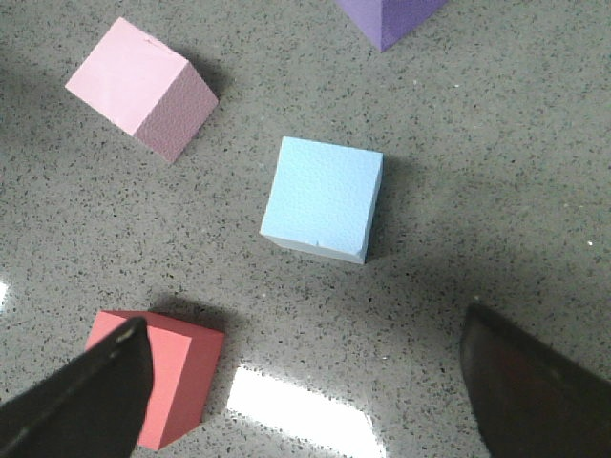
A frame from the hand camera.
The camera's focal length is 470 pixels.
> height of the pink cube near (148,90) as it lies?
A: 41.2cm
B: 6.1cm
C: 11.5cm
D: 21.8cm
B
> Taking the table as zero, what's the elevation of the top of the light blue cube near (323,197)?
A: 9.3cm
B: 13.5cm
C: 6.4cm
C
